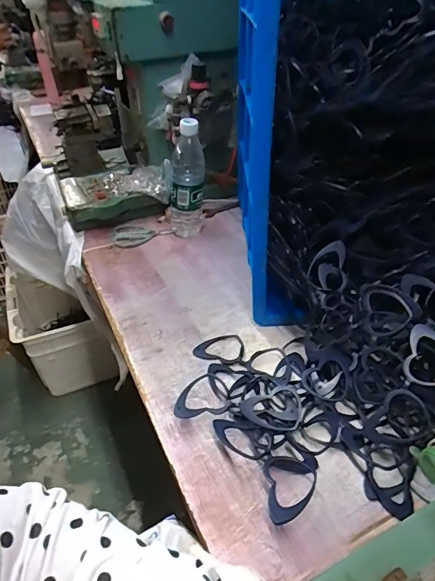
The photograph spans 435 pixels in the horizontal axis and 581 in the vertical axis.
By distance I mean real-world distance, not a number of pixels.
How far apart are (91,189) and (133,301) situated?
1.085ft

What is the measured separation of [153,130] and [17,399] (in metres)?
1.056

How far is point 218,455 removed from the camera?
1.602 ft

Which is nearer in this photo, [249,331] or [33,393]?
[249,331]

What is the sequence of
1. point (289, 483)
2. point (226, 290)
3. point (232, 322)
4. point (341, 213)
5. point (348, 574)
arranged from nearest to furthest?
point (348, 574) < point (289, 483) < point (341, 213) < point (232, 322) < point (226, 290)

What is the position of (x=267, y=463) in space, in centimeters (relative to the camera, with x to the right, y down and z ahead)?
(5.5, 19.0, 45.5)

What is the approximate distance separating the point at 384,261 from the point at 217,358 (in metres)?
0.276

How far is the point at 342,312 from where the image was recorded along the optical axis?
57.0 cm

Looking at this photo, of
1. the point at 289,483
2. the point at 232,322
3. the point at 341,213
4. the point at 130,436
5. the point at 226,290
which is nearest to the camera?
the point at 289,483

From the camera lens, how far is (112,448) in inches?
51.32

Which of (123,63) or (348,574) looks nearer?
(348,574)

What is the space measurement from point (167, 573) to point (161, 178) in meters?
0.746

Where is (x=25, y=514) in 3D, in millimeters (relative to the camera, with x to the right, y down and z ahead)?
(-134, 156, 287)

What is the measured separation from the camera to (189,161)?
0.777 m

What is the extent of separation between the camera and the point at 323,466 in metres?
0.478

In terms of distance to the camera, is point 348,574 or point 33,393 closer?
point 348,574

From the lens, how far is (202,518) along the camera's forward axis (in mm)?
432

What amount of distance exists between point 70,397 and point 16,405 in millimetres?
177

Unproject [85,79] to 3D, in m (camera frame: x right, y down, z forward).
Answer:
(-0.283, -0.453, 0.888)

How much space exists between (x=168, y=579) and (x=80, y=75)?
918 millimetres

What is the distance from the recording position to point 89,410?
1374 millimetres

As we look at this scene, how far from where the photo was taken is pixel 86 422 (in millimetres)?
1357

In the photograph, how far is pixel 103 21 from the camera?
2.368 feet
